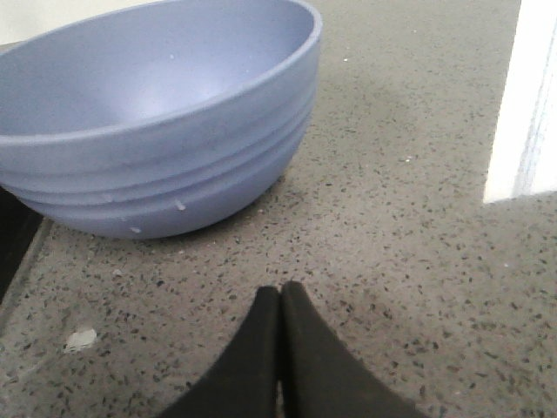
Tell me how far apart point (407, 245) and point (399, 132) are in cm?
8.8

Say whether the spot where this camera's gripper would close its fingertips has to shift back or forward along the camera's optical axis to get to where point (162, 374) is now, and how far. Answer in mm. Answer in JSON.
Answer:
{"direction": "forward", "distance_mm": 23}

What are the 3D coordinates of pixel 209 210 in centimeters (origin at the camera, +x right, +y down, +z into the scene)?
(-2.7, 0.4, 15.6)

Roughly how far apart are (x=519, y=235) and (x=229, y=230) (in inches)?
4.66

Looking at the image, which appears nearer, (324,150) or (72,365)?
(72,365)

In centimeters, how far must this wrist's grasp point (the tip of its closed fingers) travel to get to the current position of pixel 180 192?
5.3

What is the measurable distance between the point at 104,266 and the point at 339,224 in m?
0.10

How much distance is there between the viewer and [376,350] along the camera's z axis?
0.14 metres

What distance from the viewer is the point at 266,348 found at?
0.268 feet

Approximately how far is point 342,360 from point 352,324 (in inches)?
2.81

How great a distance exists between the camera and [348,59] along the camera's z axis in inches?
13.01

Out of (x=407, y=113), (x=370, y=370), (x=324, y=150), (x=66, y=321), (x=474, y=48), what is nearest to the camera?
(x=370, y=370)

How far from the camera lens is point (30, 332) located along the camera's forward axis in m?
0.16

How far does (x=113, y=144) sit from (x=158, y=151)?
12 mm

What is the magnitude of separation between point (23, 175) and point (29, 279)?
0.07 metres

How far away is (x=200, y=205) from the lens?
0.15 meters

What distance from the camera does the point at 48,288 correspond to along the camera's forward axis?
0.18 meters

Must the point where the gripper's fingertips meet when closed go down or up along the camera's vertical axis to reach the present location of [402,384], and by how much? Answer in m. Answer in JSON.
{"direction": "down", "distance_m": 0.023}

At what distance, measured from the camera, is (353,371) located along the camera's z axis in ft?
0.24

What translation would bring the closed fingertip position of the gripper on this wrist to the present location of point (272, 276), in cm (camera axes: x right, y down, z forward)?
(-0.4, -0.2, 5.0)

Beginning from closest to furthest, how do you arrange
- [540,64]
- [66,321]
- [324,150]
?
[66,321], [324,150], [540,64]

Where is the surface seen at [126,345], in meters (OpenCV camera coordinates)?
(-0.055, 0.051, 0.151)

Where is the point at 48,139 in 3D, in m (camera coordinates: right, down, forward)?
(-0.064, -0.016, 0.118)

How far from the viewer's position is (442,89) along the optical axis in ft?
0.89

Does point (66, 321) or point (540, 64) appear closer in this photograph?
point (66, 321)

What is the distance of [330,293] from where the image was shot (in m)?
0.16

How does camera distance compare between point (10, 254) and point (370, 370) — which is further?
point (10, 254)
